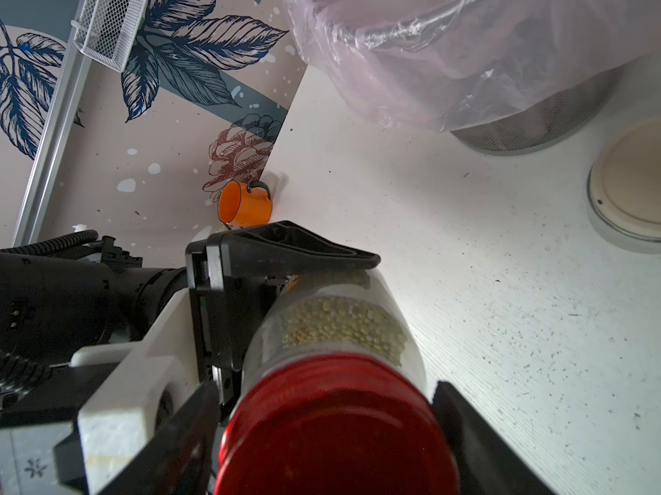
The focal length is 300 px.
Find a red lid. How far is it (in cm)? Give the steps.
Position in the image: (337, 429)
Edge pixels: (229, 424), (437, 424)
Size in pixels = 437 - 229 = 208 px
Actual size ~ 5.2 cm
Depth = focal length * actual size / size in pixels = 300 * 5.2 / 208 = 7.5 cm
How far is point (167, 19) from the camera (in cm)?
53.4
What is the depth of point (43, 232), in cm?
56.2
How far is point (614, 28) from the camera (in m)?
0.164
